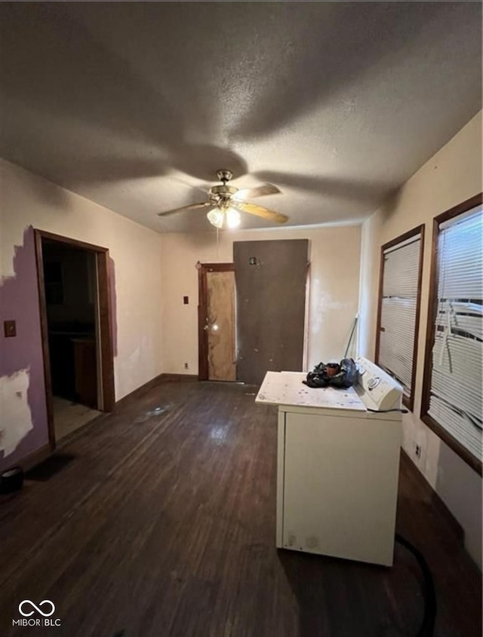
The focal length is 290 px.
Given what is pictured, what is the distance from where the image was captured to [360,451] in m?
1.47

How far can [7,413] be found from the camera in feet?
7.28

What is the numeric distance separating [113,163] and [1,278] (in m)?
1.19

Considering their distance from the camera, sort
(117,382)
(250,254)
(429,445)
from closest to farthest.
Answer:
(429,445), (117,382), (250,254)

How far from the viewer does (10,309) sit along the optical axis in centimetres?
222

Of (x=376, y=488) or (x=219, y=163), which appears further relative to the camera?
(x=219, y=163)

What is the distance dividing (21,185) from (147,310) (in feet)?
7.57

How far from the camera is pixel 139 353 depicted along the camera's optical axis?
414 centimetres

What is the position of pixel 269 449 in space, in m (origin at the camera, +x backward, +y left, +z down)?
(-2.72, -0.26, 1.23)

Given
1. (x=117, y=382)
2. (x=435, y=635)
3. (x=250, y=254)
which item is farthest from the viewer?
(x=250, y=254)

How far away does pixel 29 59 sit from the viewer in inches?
48.6

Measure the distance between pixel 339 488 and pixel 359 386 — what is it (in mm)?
580

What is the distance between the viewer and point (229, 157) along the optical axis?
6.75 ft

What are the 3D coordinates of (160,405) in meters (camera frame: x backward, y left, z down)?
(-3.77, 1.05, 1.13)

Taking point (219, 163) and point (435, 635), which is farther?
point (219, 163)

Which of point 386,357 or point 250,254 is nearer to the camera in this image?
point 386,357

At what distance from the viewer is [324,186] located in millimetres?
2656

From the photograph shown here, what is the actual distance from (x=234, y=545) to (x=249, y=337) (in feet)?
10.1

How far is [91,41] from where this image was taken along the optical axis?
1146 mm

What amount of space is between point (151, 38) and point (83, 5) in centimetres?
23

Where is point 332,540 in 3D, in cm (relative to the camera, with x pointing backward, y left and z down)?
(-156, -49, 119)

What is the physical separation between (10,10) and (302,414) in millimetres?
2014

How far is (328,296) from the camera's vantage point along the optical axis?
4398 mm
